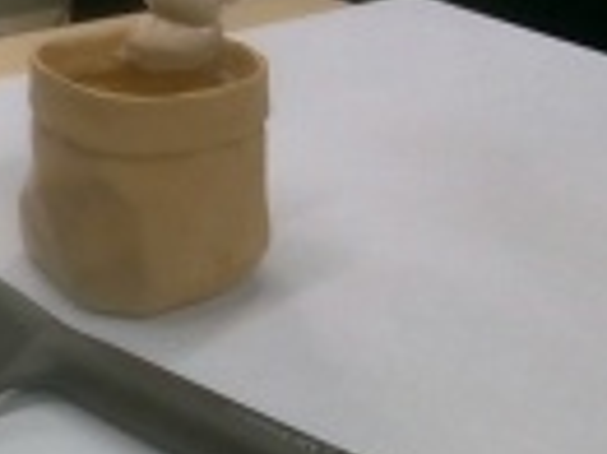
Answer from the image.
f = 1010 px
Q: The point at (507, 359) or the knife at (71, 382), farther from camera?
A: The point at (507, 359) is more distant.
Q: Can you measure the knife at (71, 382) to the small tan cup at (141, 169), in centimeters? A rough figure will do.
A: Somewhere around 7 cm.
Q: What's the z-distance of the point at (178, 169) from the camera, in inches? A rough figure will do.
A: Depth: 12 in.
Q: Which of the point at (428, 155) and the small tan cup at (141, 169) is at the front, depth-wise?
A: The small tan cup at (141, 169) is nearer.
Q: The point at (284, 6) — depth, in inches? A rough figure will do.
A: The point at (284, 6) sits about 29 in away.
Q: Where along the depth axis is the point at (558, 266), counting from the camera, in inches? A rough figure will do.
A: Estimated at 16 in.
